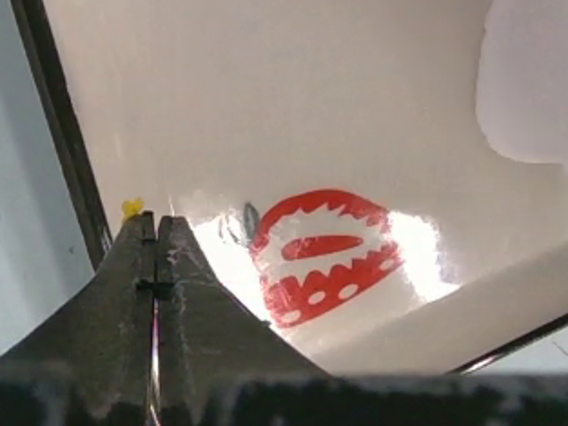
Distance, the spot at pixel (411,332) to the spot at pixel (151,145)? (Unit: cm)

13 cm

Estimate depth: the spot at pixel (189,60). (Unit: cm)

18 cm

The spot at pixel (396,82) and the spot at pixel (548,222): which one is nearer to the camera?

the spot at pixel (396,82)

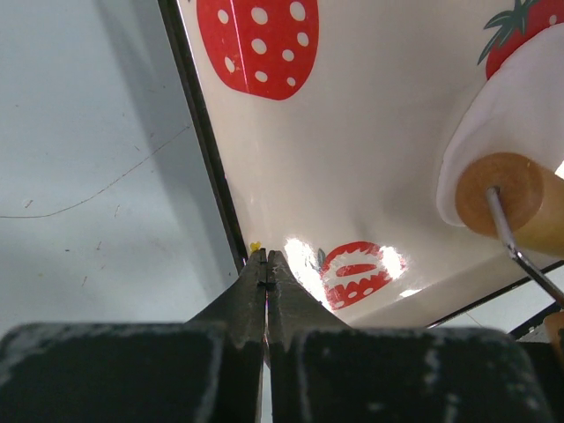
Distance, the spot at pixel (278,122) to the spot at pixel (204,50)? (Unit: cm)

4 cm

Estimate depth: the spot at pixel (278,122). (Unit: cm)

15 cm

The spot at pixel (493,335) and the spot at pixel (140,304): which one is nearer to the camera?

the spot at pixel (493,335)

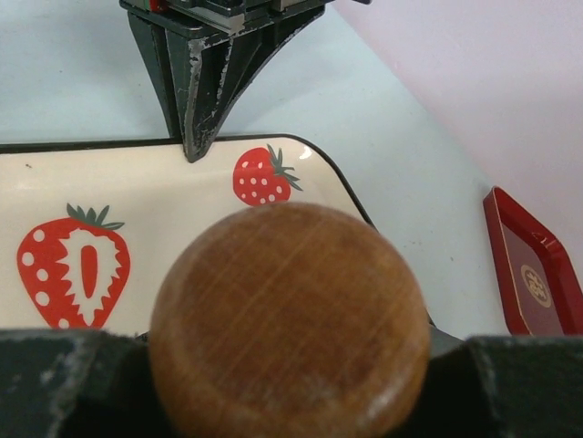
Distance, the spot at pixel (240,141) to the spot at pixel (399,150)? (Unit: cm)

24 cm

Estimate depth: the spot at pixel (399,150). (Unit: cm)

45 cm

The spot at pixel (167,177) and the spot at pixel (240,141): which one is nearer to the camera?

the spot at pixel (167,177)

